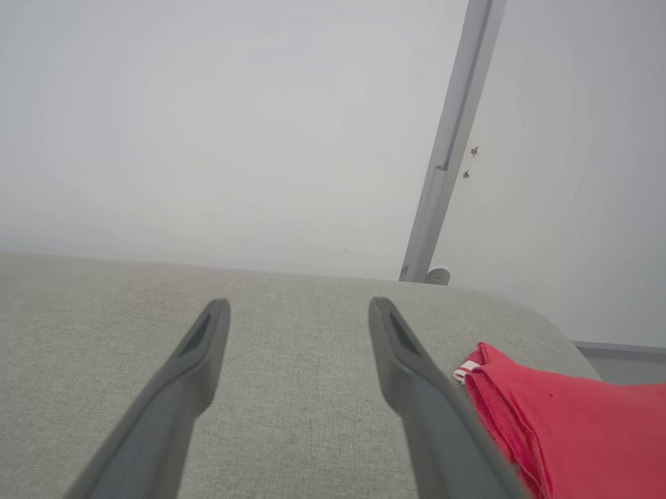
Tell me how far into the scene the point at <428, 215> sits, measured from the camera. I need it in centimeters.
62.2
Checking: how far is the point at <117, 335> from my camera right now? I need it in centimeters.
29.1
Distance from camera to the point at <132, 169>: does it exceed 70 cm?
nope
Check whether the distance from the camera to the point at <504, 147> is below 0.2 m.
nope
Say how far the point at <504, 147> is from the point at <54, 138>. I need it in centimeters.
72.0
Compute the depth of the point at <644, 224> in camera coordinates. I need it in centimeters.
69.8
